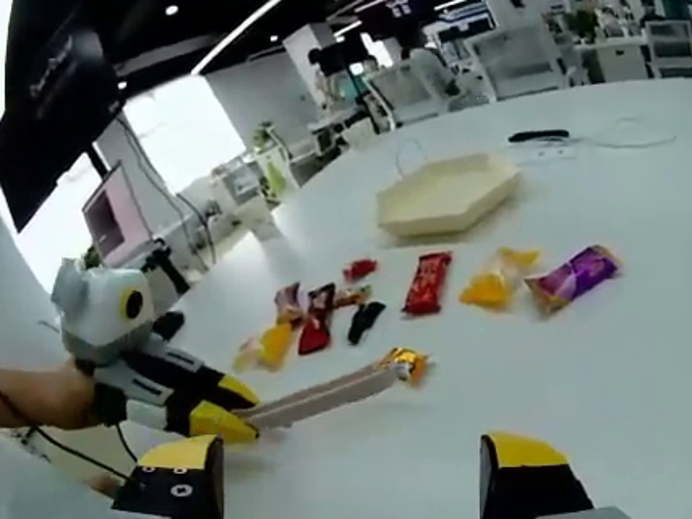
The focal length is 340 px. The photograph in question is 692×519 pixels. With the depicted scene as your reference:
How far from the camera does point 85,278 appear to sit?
7.87 inches

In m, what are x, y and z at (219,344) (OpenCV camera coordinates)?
(-0.169, 0.112, 0.426)

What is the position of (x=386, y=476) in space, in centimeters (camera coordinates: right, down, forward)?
(2.5, 13.4, 18.3)

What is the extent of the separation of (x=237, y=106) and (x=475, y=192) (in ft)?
18.755

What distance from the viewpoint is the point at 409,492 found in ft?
0.545

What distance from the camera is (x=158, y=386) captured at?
213 millimetres

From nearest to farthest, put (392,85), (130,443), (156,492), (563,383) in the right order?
1. (156,492)
2. (563,383)
3. (130,443)
4. (392,85)

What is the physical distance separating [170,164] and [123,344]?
5164 mm

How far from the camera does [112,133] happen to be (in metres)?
3.842

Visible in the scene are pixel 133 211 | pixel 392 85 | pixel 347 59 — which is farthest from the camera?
pixel 347 59

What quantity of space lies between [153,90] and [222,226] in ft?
8.373

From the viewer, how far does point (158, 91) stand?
14.173 feet

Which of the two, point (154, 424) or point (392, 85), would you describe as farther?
point (392, 85)

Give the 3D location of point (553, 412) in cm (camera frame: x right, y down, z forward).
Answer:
(12.4, 9.0, 16.3)

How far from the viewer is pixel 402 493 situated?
16.7 centimetres

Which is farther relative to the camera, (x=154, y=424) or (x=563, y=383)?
(x=154, y=424)

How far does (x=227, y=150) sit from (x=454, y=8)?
4.836m

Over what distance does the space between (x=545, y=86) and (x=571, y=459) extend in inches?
74.51

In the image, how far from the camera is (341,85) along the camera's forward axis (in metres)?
3.836

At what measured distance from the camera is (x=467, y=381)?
0.217 m

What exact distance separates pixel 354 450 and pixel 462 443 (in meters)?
0.075

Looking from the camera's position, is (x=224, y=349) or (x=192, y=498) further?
(x=224, y=349)

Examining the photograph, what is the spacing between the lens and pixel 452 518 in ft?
0.460
